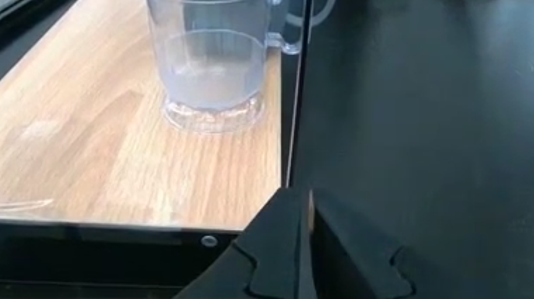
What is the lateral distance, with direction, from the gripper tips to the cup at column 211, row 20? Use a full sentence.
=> For the fingers to line up with the cup at column 211, row 20, the hand should shift 1.5 inches to the left.
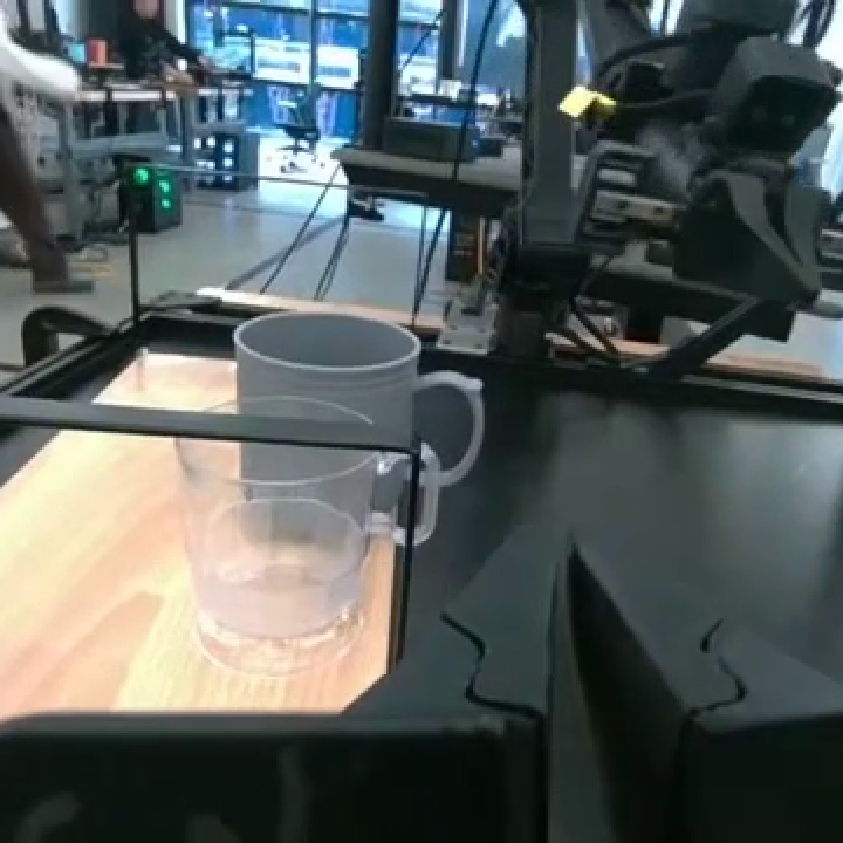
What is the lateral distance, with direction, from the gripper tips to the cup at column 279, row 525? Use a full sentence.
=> For the fingers to line up with the cup at column 279, row 525, the hand should shift 3.3 inches to the left.
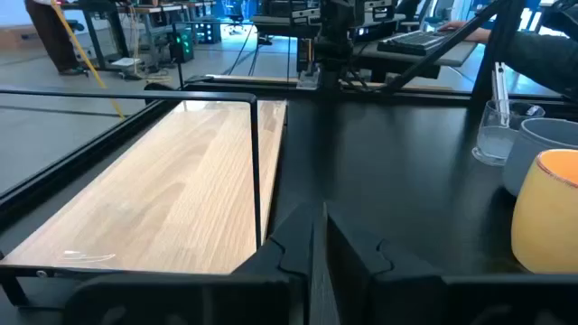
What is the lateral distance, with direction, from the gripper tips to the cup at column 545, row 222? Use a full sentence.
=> For the fingers to line up with the cup at column 545, row 222, the hand should shift 8.0 inches to the right.
